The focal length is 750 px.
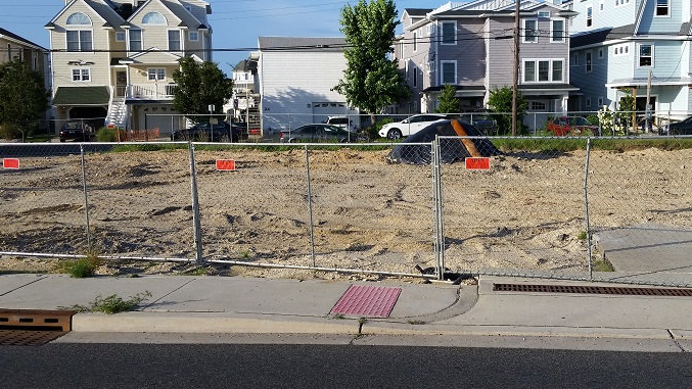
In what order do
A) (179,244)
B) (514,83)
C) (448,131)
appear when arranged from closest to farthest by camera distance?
(179,244), (448,131), (514,83)

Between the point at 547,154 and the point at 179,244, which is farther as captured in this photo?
the point at 547,154

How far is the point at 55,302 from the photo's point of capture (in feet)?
30.7

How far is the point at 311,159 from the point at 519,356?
20.9m

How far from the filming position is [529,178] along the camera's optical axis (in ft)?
67.3

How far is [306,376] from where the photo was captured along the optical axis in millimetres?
6852

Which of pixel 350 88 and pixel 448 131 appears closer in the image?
pixel 448 131

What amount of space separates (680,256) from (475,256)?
301 centimetres

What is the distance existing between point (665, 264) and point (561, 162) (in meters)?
15.0

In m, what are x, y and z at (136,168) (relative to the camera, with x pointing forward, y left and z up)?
(25.92, 7.09, 0.88)

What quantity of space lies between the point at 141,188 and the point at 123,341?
13372 millimetres

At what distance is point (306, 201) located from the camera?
1698cm

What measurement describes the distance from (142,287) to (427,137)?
57.0 ft

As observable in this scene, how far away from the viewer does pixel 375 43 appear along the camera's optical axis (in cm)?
5013

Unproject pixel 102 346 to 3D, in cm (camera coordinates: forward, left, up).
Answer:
(803, 252, -158)

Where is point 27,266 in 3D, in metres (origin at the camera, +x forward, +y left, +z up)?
(11.67, 4.80, -1.09)

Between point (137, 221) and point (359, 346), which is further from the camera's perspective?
point (137, 221)

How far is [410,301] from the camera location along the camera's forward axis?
9.10 meters

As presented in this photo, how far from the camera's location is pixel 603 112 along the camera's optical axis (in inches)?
1572

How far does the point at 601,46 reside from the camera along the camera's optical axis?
53.0 m

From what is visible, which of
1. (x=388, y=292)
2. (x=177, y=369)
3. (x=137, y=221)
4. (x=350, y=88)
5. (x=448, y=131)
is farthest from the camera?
(x=350, y=88)

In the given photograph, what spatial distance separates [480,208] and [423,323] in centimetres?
819

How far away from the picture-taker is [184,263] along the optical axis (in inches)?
449
